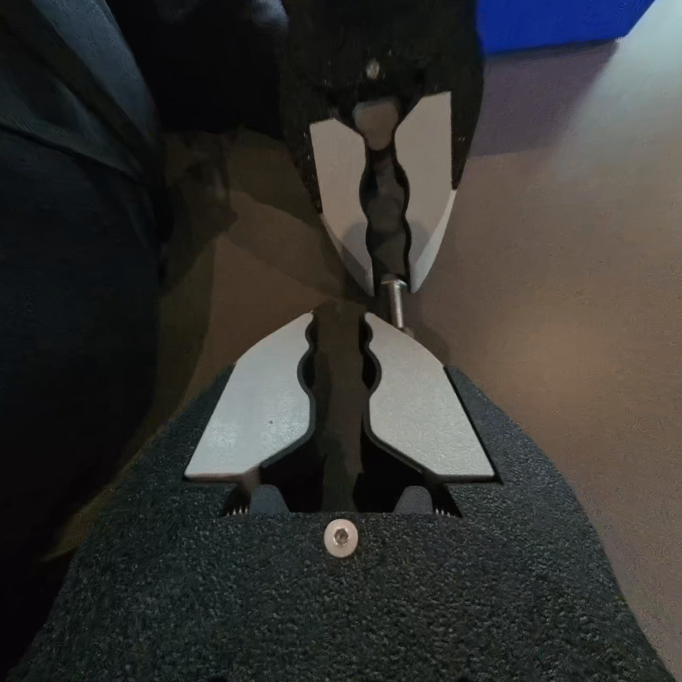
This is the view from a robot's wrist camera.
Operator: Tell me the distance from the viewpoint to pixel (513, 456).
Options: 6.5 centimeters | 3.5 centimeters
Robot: 6.5 centimeters
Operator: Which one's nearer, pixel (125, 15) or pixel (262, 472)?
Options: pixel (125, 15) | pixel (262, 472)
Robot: pixel (262, 472)
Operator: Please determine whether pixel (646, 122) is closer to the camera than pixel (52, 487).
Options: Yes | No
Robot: No
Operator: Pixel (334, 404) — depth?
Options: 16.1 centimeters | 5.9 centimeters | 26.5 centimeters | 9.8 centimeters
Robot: 16.1 centimeters
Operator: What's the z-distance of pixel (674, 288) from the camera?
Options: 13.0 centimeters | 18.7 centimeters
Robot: 18.7 centimeters
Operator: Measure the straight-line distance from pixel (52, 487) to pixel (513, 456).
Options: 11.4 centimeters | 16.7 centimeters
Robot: 16.7 centimeters
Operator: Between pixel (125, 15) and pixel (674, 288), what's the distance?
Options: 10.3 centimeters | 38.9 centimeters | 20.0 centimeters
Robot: 38.9 centimeters
